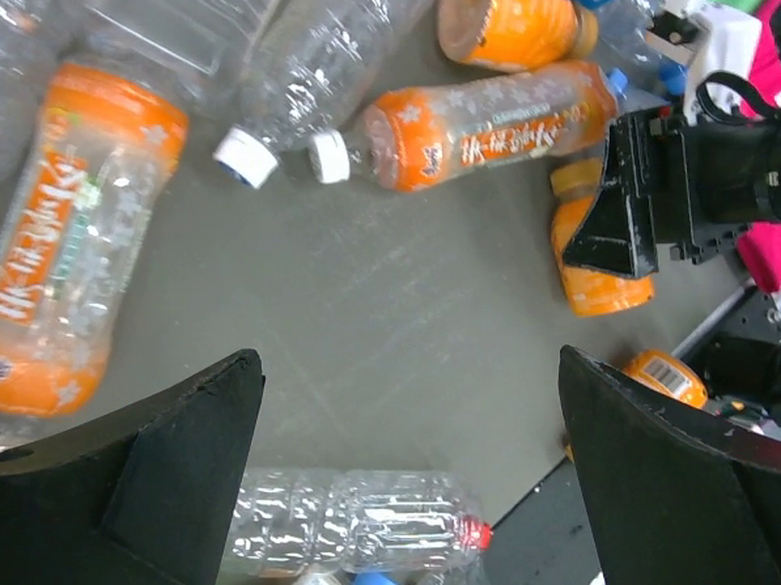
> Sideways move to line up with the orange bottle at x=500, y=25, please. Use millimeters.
Right by 58 mm.
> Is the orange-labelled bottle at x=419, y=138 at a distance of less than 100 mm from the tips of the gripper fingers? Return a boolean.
False
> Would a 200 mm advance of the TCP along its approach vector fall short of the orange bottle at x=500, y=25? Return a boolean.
True
